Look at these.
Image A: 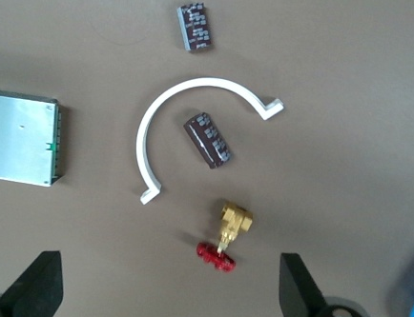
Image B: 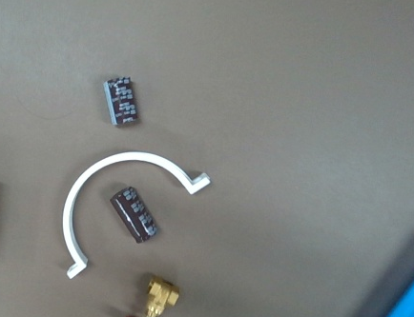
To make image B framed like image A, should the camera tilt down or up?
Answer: Down.
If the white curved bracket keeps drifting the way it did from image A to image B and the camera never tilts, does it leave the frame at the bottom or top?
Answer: Bottom.
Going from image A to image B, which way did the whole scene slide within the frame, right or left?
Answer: Left.
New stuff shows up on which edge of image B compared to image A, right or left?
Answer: Right.
